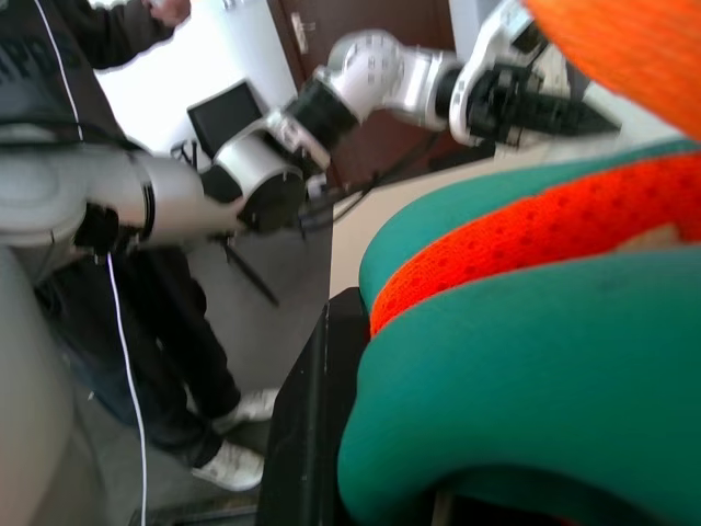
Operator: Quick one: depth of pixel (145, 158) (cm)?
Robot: Approximately 31.6 centimetres
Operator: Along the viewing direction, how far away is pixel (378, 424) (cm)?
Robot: Approximately 5.6 centimetres
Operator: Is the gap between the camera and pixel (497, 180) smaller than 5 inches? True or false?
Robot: True
